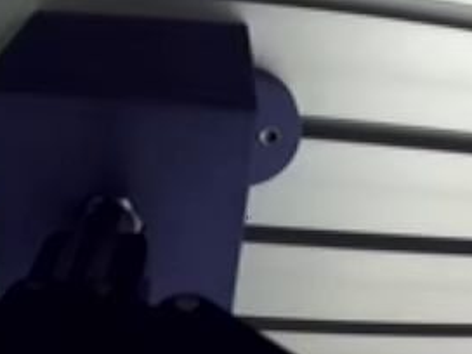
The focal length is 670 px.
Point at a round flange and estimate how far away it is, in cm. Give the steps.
Pixel: (278, 115)
Edges: (274, 173), (279, 82)
Size in pixels = sqrt((279 - 274)^2 + (173 - 82)^2) = 91 px
True size: about 3.4 cm
Depth = focal length * true size / size in pixels = 670 * 3.4 / 91 = 25.0 cm
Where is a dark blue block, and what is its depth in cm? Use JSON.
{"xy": [115, 96], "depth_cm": 16.7}
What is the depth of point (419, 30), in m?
0.224
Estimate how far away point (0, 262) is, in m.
0.187
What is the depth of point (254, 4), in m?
0.221
